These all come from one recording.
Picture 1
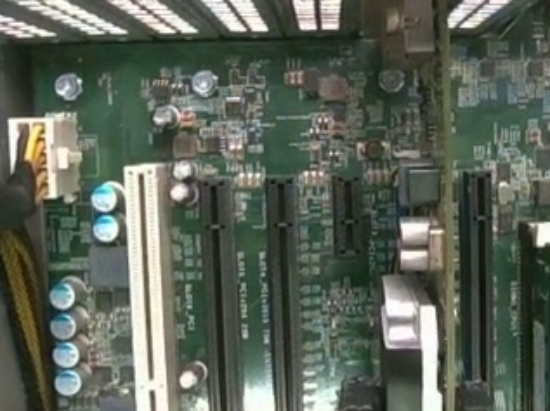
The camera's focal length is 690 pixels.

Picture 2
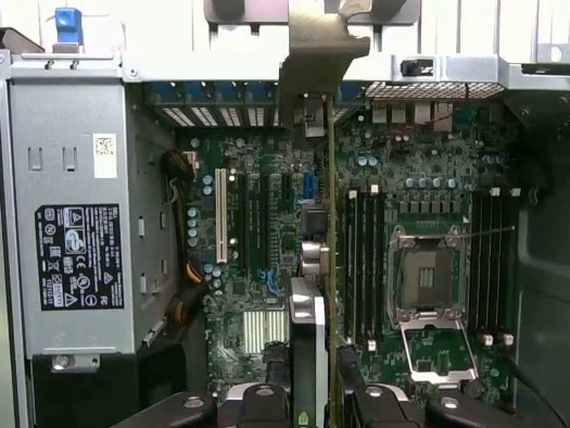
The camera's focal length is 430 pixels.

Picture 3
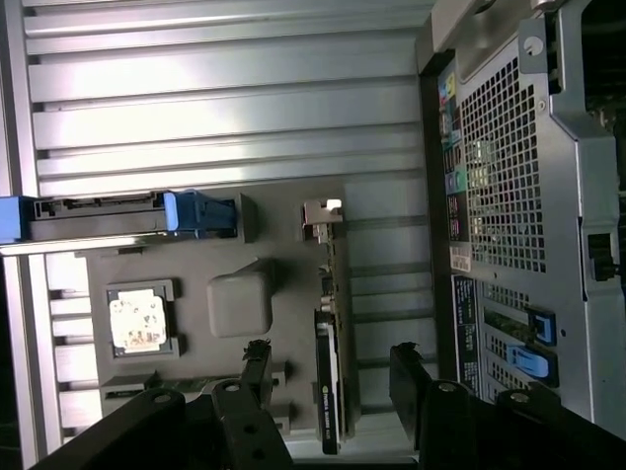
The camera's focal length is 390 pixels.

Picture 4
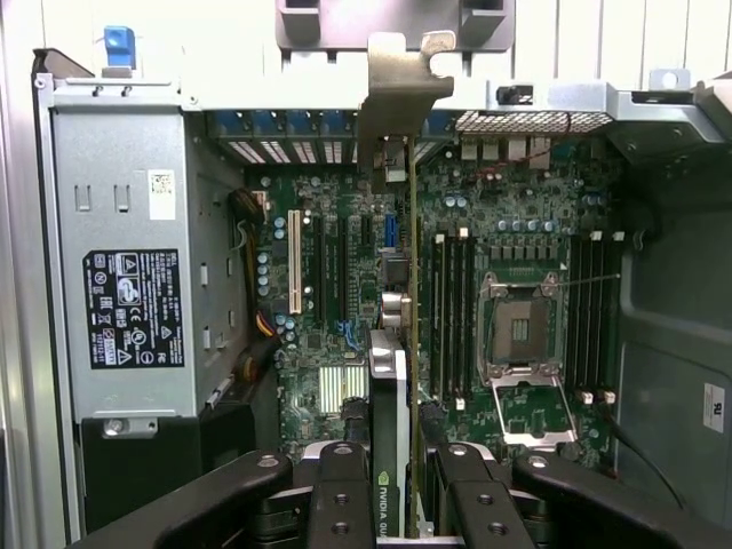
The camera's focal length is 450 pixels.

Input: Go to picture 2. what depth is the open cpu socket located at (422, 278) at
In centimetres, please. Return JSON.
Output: {"estimate_cm": 41.4}
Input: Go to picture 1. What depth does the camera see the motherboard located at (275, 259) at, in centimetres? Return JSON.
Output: {"estimate_cm": 21.9}
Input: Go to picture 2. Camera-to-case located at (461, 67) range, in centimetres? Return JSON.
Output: {"estimate_cm": 25.8}
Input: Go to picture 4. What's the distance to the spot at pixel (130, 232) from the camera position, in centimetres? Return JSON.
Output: {"estimate_cm": 23.5}
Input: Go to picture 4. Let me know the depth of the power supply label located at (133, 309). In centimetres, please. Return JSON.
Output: {"estimate_cm": 23.9}
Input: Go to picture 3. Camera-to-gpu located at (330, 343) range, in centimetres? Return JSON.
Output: {"estimate_cm": 24.9}
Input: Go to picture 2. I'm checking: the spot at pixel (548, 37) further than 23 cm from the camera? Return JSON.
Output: {"estimate": true}
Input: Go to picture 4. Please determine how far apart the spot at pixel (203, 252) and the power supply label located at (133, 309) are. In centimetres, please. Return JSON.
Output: {"estimate_cm": 5.0}
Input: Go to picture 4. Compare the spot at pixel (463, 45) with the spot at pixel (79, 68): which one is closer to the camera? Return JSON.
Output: {"estimate": "spot at pixel (79, 68)"}
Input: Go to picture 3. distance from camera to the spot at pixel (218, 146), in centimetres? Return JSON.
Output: {"estimate_cm": 32.8}
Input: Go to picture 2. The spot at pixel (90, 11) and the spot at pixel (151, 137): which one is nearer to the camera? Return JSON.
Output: {"estimate": "spot at pixel (151, 137)"}
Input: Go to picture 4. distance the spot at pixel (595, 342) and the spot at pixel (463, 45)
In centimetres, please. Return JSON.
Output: {"estimate_cm": 29.0}
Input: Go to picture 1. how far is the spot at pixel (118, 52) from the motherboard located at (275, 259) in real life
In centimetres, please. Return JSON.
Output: {"estimate_cm": 8.0}
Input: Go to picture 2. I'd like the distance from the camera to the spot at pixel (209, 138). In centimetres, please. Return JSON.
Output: {"estimate_cm": 40.0}
